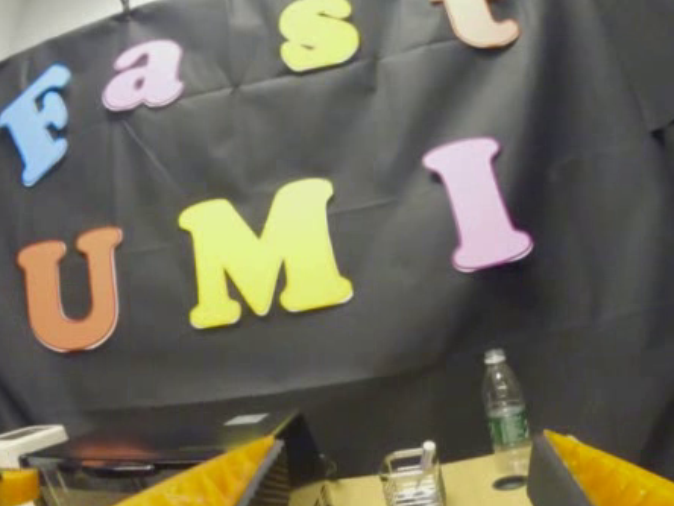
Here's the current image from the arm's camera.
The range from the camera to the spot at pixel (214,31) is 48 inches.
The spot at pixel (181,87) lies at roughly 46 inches from the camera.
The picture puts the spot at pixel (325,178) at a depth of 42 inches.
